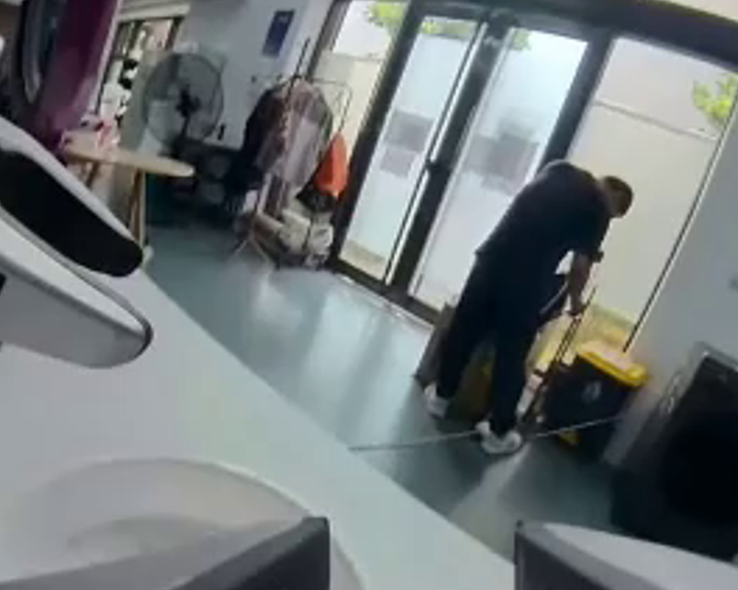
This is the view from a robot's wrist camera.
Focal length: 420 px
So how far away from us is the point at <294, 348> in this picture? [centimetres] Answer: 228.0 cm
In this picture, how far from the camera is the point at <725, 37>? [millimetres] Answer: 1828 mm
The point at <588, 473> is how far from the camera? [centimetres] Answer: 183.1 cm
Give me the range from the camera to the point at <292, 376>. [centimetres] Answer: 201.2 cm
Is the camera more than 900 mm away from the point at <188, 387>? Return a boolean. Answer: false
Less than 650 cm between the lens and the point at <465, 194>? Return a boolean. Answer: true
